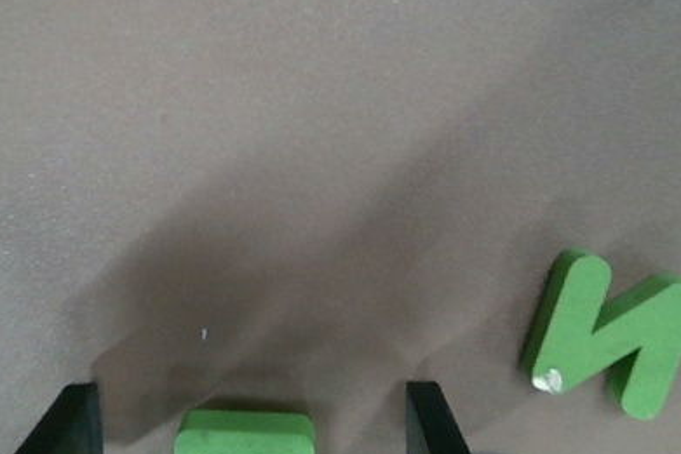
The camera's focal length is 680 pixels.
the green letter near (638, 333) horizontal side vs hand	Right.
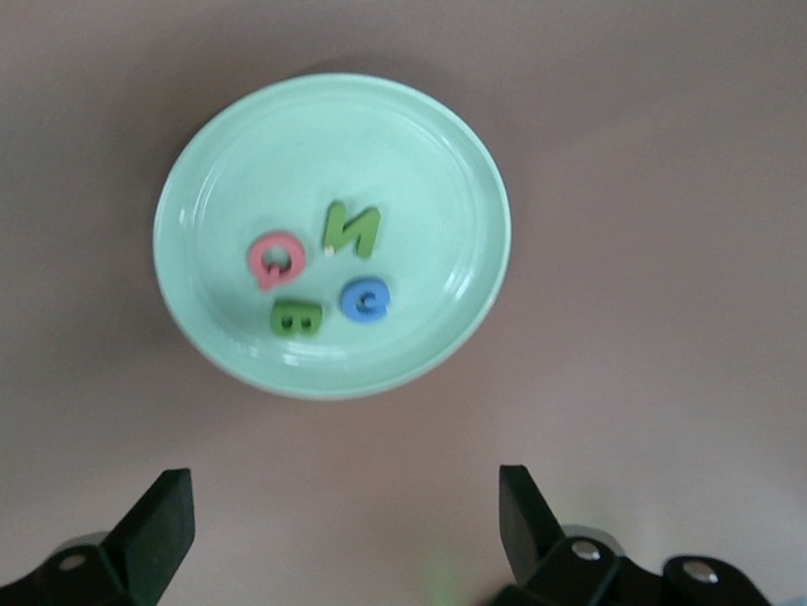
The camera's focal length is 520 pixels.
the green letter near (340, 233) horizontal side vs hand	Left.
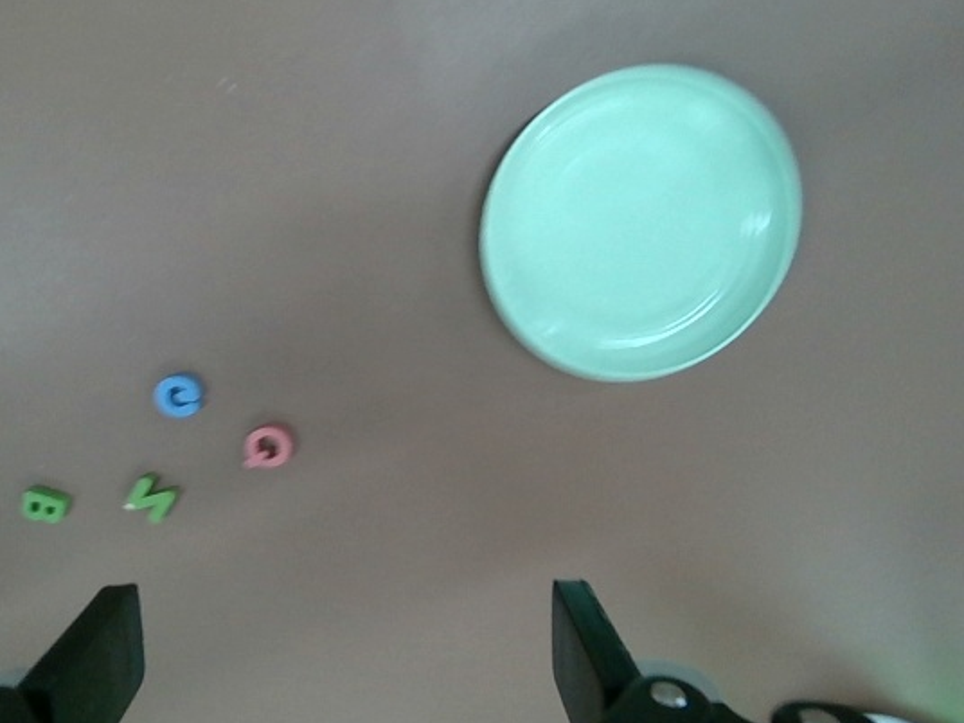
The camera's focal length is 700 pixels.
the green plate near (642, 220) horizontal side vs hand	Right.
